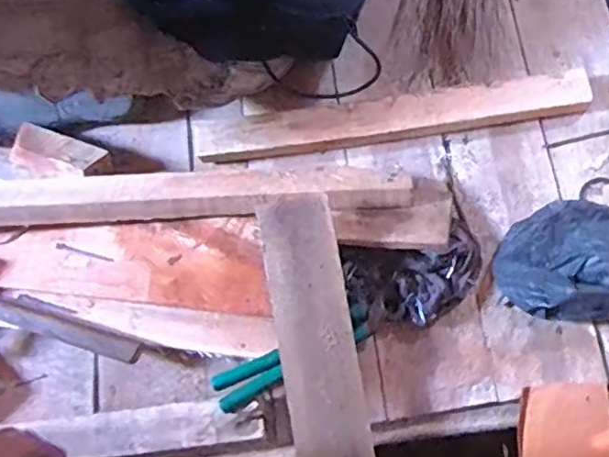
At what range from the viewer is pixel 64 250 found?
2.922 feet

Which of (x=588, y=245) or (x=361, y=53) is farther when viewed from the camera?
(x=361, y=53)

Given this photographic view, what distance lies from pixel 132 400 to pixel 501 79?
662mm

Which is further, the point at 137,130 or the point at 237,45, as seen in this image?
the point at 137,130

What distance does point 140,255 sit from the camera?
869mm

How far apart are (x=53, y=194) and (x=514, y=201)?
0.601 meters

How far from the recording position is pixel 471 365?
80.5 cm

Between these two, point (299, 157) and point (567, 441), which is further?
point (299, 157)

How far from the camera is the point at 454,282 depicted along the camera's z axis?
81.5cm

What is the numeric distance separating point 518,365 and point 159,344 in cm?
46.2

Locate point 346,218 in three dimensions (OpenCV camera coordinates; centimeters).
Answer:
(5.5, -1.3, 83.9)

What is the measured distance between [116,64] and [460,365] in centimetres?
55.1

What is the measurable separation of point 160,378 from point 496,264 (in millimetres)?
458

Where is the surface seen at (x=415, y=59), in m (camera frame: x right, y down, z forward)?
(0.165, -0.253, 0.945)

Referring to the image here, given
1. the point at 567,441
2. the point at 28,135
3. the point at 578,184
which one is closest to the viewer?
the point at 567,441

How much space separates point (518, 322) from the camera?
81.6 centimetres

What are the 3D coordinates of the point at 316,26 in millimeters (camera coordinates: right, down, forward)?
(17, -262, 836)

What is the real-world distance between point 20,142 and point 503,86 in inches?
26.60

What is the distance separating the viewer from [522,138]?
2.911 feet

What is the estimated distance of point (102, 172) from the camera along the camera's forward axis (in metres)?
0.920

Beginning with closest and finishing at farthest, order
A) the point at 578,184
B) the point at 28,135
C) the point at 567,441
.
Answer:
1. the point at 567,441
2. the point at 578,184
3. the point at 28,135

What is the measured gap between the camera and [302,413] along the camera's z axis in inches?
30.23

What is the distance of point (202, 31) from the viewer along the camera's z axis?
775 mm
